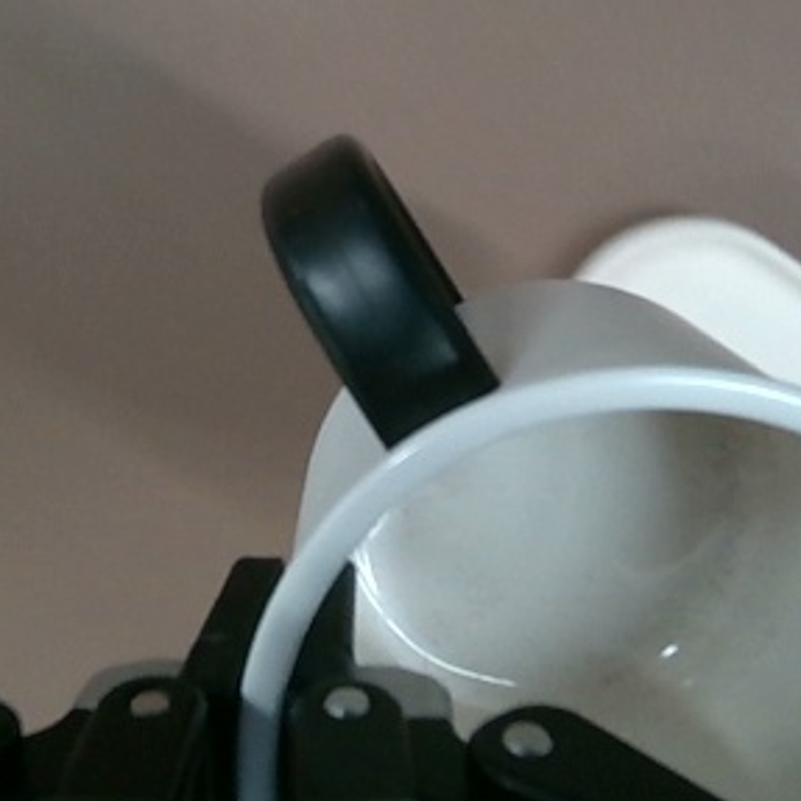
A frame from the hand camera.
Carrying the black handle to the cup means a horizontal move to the right in the frame.
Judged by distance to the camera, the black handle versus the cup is closer.
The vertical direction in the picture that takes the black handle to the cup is down.
